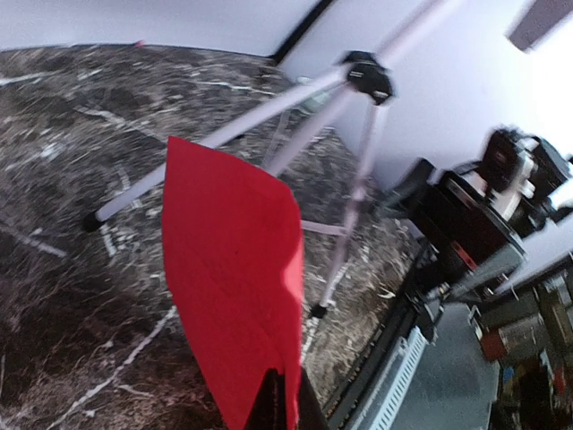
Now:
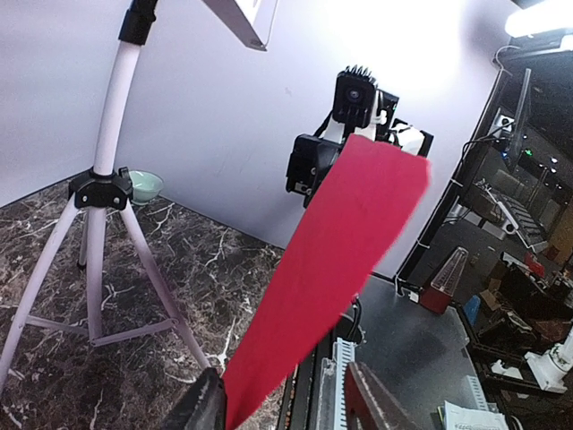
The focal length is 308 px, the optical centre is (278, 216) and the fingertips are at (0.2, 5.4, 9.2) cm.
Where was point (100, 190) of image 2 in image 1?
[373, 76]
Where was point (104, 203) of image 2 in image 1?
[363, 90]
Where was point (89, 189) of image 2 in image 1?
[366, 69]
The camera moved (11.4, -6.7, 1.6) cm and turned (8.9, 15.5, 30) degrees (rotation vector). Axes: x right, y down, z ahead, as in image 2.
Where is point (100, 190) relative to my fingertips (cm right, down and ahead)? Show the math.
Match in image 1: (373, 76)
Lens distortion: too large to triangulate
Estimated depth ≈ 24.6 cm
Right of the camera ≈ -16.1 cm
Down from the camera ≈ -2.3 cm
Offset = (right, down, depth) - fingertips = (-16.1, -2.3, 24.6) - (0.2, 5.4, 9.2) = (-16.3, -7.7, 15.4) cm
Between the fingers? no
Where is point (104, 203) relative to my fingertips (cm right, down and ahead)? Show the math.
Match in image 1: (363, 90)
Lens distortion: too large to triangulate
Estimated depth ≈ 25.5 cm
Right of the camera ≈ -16.3 cm
Down from the camera ≈ -1.2 cm
Offset = (right, down, depth) - fingertips = (-16.3, -1.2, 25.5) - (0.2, 5.4, 9.2) = (-16.5, -6.6, 16.3) cm
Between the fingers? no
